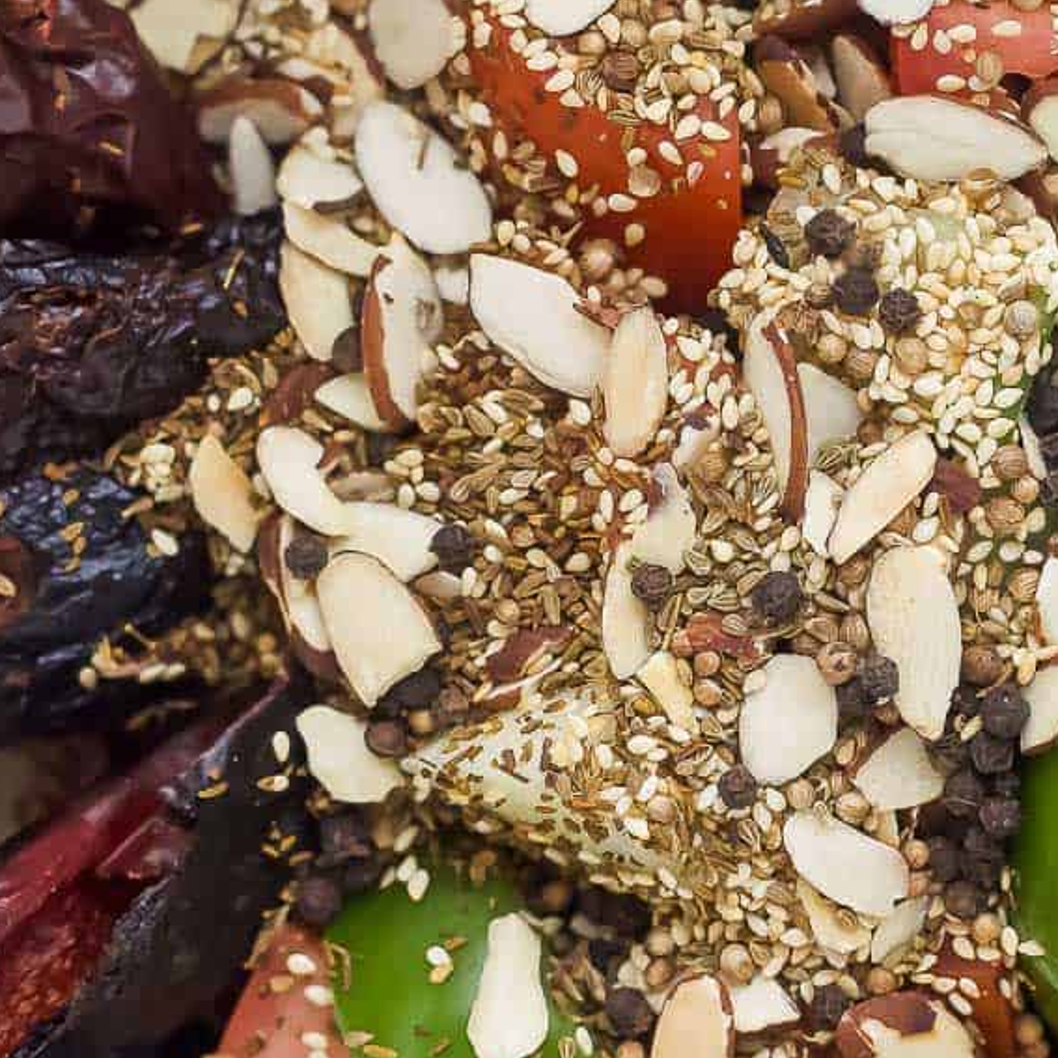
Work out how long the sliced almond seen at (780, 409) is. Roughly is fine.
20mm.
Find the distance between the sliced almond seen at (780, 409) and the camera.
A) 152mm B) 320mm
B
